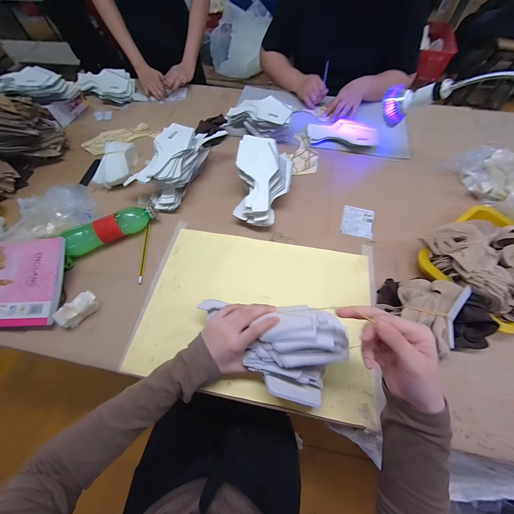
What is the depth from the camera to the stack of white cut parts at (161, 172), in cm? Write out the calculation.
Edges: (204, 134), (153, 207)
Physical size across the view ≈ 23.6 cm
Size in pixels = √((204 - 153)² + (207 - 134)²) = 89 px
Focal length ≈ 220 px
Depth = focal length × physical size / size in pixels = 220 × 23.6 / 89 = 58.3 cm
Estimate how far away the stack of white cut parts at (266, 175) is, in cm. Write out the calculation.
Edges: (269, 138), (254, 226)
Physical size across the view ≈ 21.8 cm
Size in pixels = √((269 - 254)² + (226 - 138)²) = 89 px
Depth = focal length × physical size / size in pixels = 220 × 21.8 / 89 = 53.9 cm
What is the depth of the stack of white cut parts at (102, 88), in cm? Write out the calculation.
Edges: (77, 75), (135, 91)
Physical size across the view ≈ 21.7 cm
Size in pixels = √((135 - 77)² + (91 - 75)²) = 60 px
Depth = focal length × physical size / size in pixels = 220 × 21.7 / 60 = 79.6 cm
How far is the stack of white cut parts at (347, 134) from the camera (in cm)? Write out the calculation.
Edges: (306, 130), (378, 135)
Physical size across the view ≈ 22.2 cm
Size in pixels = √((378 - 306)² + (135 - 130)²) = 72 px
Depth = focal length × physical size / size in pixels = 220 × 22.2 / 72 = 67.8 cm
